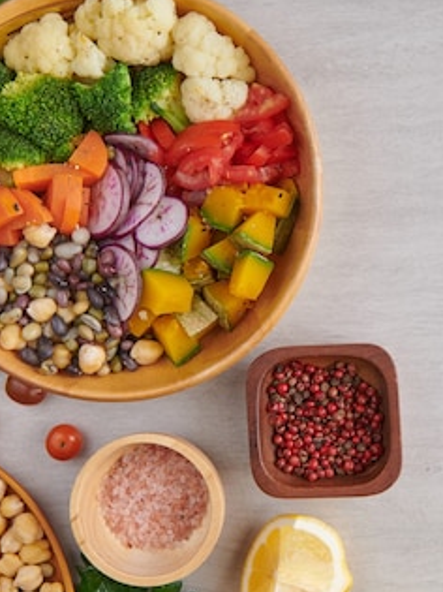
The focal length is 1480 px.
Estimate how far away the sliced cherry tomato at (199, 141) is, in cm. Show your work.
Endpoints: (167, 149), (242, 141)
Physical size ≈ 4.2 cm
Apparent size = √((242 − 167)² + (149 − 141)²) = 75 px
Depth = focal length × physical size / apparent size = 1480 × 4.2 / 75 = 82.9 cm
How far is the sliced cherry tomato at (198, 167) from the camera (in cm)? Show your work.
Endpoints: (173, 169), (226, 169)
Physical size ≈ 3.0 cm
Apparent size = 226 − 173 = 53 px
Depth = focal length × physical size / apparent size = 1480 × 3.0 / 53 = 83.8 cm
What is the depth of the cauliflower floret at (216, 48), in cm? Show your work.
Endpoints: (171, 60), (249, 60)
Physical size ≈ 4.4 cm
Apparent size = 249 − 171 = 78 px
Depth = focal length × physical size / apparent size = 1480 × 4.4 / 78 = 83.5 cm
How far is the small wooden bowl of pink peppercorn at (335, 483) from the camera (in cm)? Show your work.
Endpoints: (246, 419), (400, 419)
Physical size ≈ 8.9 cm
Apparent size = 400 − 246 = 154 px
Depth = focal length × physical size / apparent size = 1480 × 8.9 / 154 = 85.5 cm
